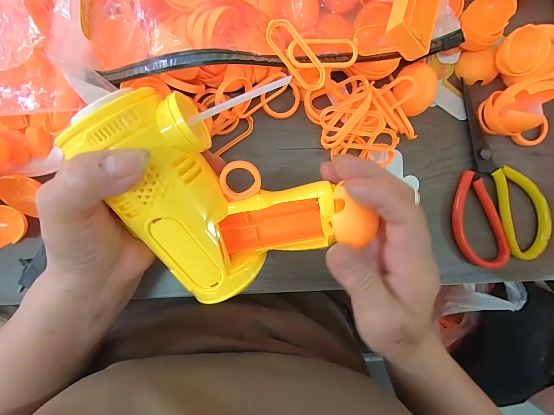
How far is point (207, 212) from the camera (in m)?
0.12
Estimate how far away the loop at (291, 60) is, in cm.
19.8
